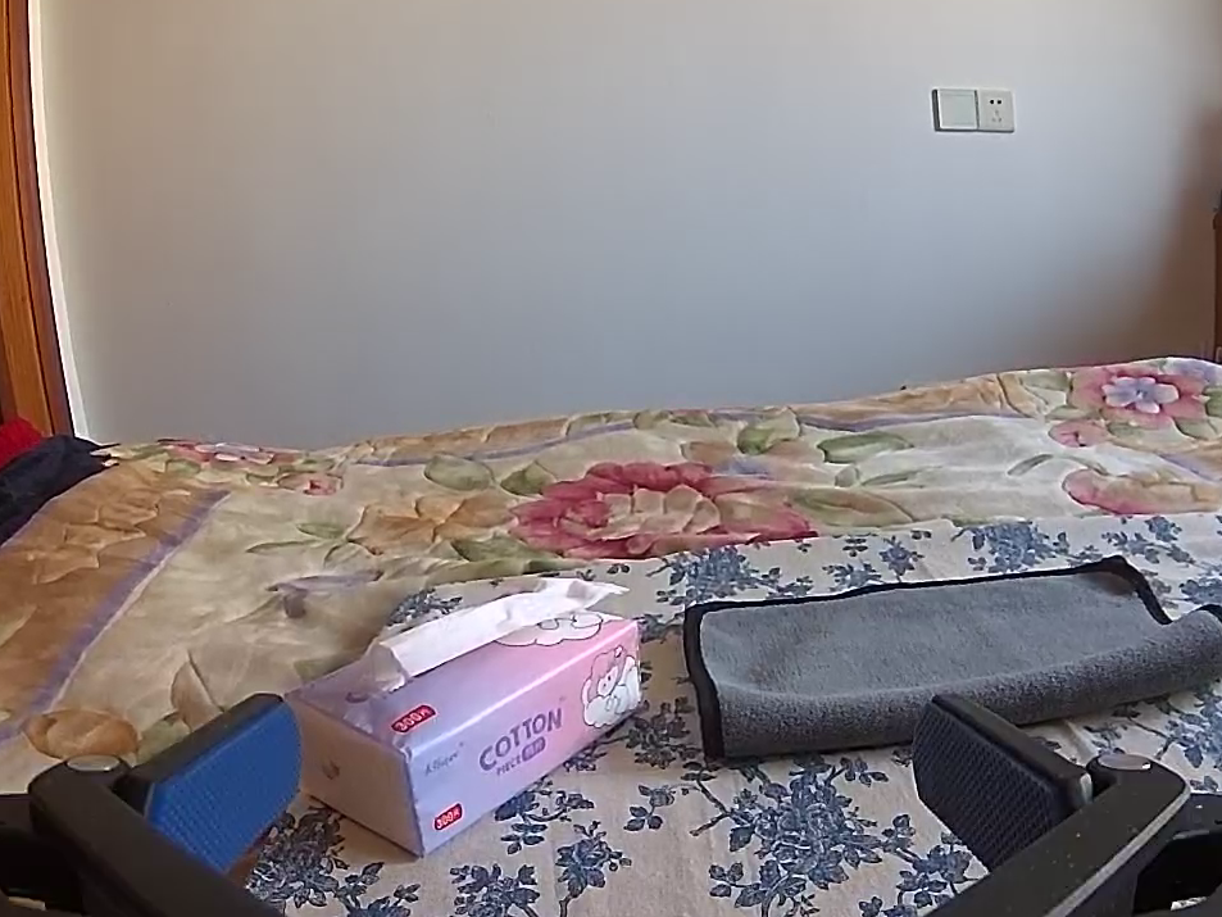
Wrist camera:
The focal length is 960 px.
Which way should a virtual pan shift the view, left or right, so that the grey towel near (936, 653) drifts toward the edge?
Left.
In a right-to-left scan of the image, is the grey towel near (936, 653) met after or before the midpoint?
Before.
